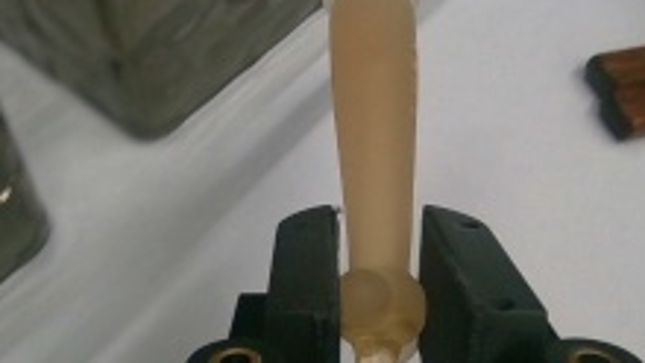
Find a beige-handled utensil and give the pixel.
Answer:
(373, 147)

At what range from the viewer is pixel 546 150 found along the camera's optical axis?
205mm

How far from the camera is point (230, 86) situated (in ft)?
0.676

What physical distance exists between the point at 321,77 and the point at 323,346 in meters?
0.146

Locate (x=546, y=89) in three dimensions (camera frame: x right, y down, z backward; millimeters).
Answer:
(77, -31, -220)

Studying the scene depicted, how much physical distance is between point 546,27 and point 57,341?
0.641 feet

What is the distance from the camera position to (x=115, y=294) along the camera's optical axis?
0.163m

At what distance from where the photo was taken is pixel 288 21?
213mm

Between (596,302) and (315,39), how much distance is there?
0.403 feet

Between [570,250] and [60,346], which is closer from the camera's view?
[60,346]

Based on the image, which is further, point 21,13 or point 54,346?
point 21,13

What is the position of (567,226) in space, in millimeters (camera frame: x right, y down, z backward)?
(73, 14, -190)

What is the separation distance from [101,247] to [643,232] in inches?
6.22

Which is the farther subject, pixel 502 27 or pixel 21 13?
pixel 502 27

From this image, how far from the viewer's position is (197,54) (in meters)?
0.180

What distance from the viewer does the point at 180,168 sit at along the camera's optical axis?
18.6cm

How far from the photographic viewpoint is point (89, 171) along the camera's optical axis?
0.183 m

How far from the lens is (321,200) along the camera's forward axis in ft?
0.609
